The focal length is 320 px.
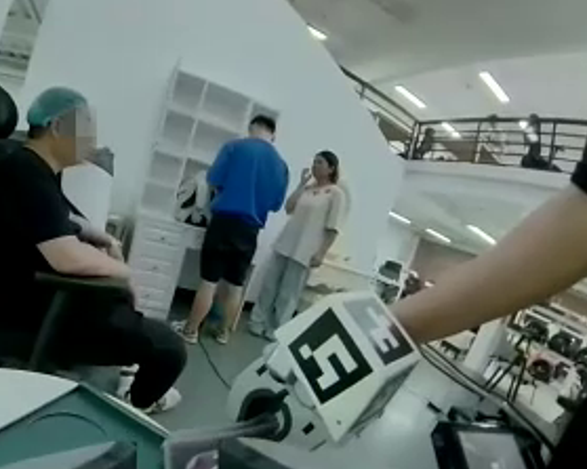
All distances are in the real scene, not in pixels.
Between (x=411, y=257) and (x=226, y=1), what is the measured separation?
17.358 ft

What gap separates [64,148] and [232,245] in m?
1.39

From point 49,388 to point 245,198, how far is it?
5.972ft

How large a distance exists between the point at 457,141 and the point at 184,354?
21.634 feet

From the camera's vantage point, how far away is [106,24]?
2.08 metres

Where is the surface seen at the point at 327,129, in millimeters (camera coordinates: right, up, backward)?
(365, 1062, -3352)

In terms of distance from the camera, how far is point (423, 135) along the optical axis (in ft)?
21.03

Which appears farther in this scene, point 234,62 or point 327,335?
point 234,62

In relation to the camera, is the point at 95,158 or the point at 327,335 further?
the point at 95,158

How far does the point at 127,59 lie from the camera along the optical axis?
221.1 centimetres

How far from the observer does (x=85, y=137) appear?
845 millimetres

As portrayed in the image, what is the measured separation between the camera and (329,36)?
6120mm

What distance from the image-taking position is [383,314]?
9.55 inches

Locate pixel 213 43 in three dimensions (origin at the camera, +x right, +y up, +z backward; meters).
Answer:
(-0.588, 1.694, -2.590)

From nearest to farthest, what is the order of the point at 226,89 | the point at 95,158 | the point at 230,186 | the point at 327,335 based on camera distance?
the point at 327,335, the point at 95,158, the point at 230,186, the point at 226,89

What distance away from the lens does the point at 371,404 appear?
0.651 ft

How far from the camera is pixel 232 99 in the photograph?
2589 millimetres

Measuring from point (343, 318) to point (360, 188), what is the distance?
11.948 ft

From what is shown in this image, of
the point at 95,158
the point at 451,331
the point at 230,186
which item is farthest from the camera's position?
the point at 230,186

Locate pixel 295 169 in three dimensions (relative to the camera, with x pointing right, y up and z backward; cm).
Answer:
(3.1, 63.0, -318.8)

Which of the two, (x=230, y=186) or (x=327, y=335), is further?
(x=230, y=186)

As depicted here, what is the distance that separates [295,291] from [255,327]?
52.4cm

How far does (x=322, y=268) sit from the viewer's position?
3.23 metres
